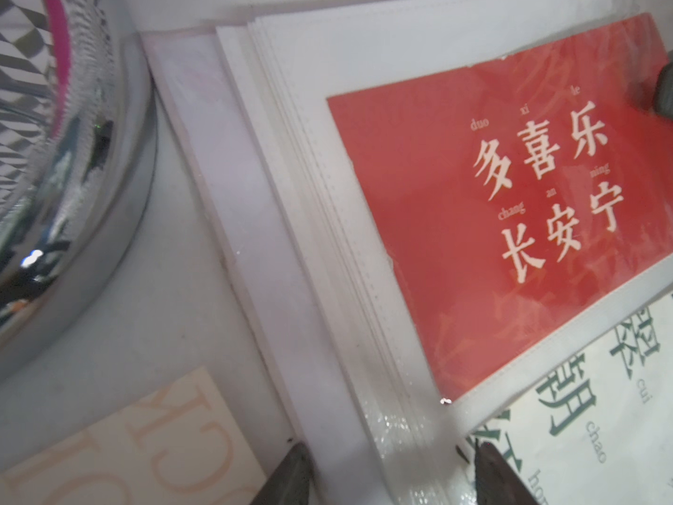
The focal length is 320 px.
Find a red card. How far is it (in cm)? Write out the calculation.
Location: (521, 165)
Edges: (490, 61), (585, 308)
Apparent size = √((585 - 490)² + (308 - 61)²) = 265 px
True size ≈ 10.5 cm
Depth = focal length × true size / apparent size = 320 × 10.5 / 265 = 12.7 cm
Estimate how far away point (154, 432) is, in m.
0.092
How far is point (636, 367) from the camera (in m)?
0.144
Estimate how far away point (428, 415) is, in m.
0.116
